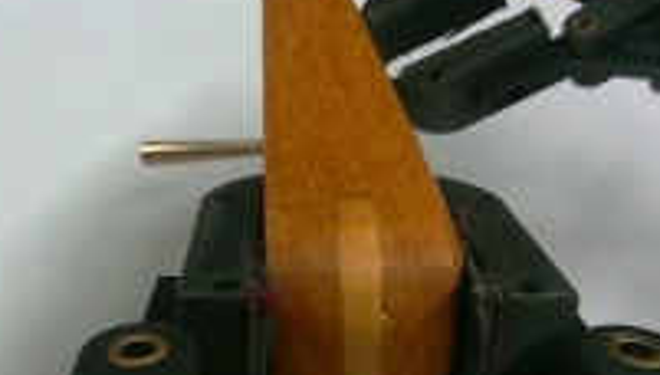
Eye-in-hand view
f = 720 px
The z-distance from the camera to pixel (182,126) is 31.2 cm.
Pixel (336,347) is at a depth of 8.2 cm.
In camera coordinates, pixel (513,327) has a depth of 7.8 cm.
Straight-line distance, pixel (182,126) to pixel (247,41): 7.3 cm.
The difference in camera distance, pixel (247,41) minus pixel (41,363), is 13.7 cm.
As the crow flies, pixel (490,310) to pixel (513,327) is 0.3 cm.
From the viewpoint of this photo, pixel (123,90) is 31.8 cm away.
